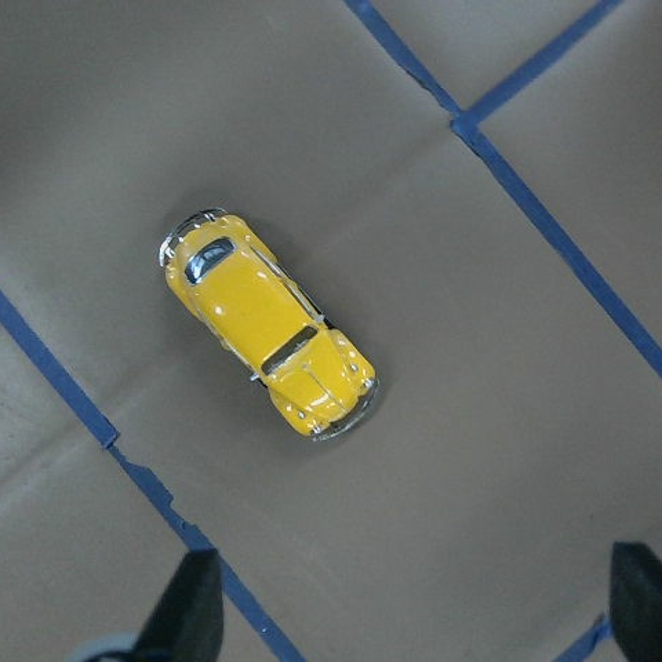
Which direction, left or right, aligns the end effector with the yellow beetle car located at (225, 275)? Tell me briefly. Left, as far as I can tell.
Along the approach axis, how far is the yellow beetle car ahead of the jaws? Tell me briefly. Still 0.136 m.
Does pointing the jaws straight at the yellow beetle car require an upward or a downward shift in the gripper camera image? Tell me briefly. It's up.
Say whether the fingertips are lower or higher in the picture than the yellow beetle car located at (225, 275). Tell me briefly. The fingertips are lower in the picture.
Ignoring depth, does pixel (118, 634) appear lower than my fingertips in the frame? Yes.
